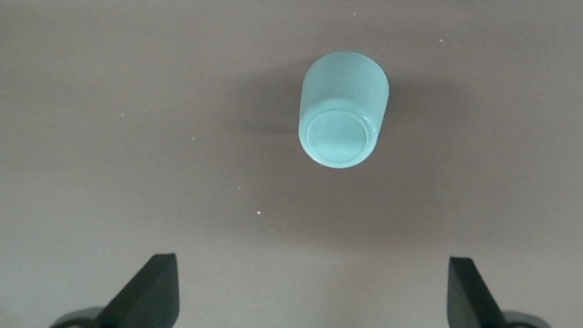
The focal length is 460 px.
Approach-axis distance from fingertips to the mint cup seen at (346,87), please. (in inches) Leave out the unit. 7.1
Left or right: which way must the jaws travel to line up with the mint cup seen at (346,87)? right
